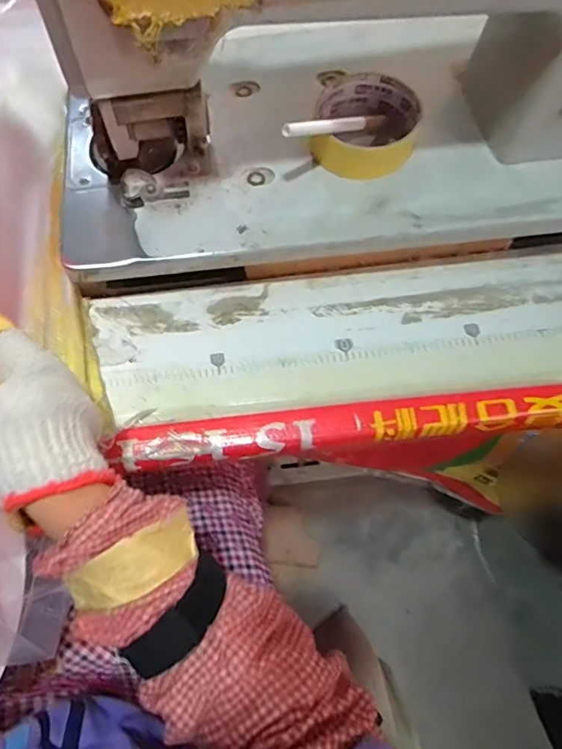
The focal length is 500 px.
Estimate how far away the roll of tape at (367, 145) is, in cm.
38.7
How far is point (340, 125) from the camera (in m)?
0.36
